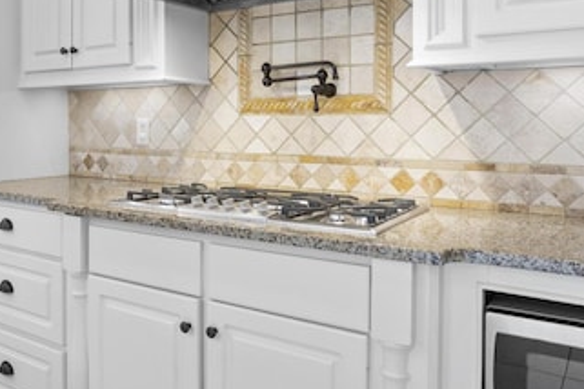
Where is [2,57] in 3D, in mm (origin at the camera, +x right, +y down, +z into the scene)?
(-1298, -613, 2506)

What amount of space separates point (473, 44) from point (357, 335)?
0.83 m

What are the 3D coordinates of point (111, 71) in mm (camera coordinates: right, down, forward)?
(-728, -496, 2321)

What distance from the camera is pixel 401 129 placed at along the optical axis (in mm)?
2089

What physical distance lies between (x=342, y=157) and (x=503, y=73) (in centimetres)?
58

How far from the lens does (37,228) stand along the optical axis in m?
2.10

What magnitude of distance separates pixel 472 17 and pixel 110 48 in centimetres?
137

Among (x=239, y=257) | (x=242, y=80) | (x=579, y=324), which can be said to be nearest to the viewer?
(x=579, y=324)

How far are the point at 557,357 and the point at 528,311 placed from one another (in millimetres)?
98

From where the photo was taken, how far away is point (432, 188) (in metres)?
2.05

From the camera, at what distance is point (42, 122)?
275cm

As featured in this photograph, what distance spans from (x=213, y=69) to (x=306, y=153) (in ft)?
1.78

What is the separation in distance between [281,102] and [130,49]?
0.63m

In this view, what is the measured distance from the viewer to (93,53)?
2.33m

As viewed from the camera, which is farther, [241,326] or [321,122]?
[321,122]

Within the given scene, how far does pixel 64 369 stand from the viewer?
83.9 inches

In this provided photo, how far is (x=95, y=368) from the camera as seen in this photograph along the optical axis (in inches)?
75.8

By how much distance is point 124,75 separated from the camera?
230 cm

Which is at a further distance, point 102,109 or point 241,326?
point 102,109

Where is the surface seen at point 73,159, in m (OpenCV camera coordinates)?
(-1.09, -0.18, 2.89)

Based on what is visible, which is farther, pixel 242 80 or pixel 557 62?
pixel 242 80

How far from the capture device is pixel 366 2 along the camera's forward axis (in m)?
2.09

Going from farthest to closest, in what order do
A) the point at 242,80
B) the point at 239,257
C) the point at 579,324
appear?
the point at 242,80
the point at 239,257
the point at 579,324
